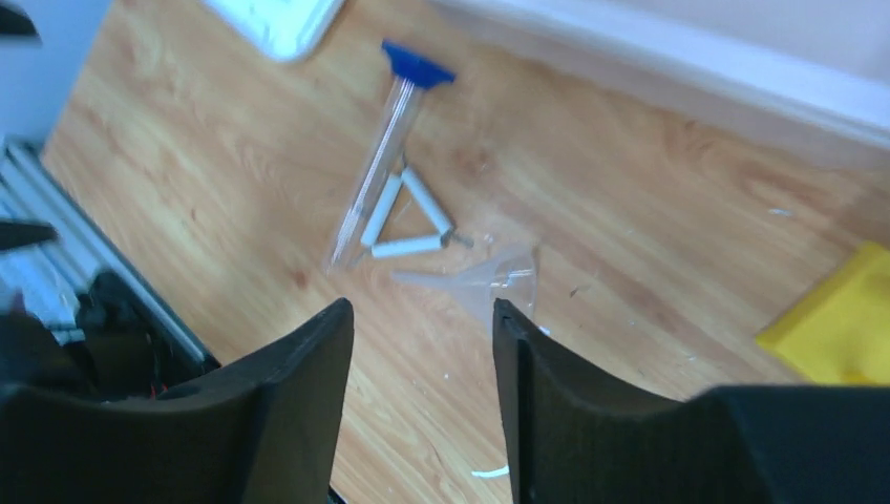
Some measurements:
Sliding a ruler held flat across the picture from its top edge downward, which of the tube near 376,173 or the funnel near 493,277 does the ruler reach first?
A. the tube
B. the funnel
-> A
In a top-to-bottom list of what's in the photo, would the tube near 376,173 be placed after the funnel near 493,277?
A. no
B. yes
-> A
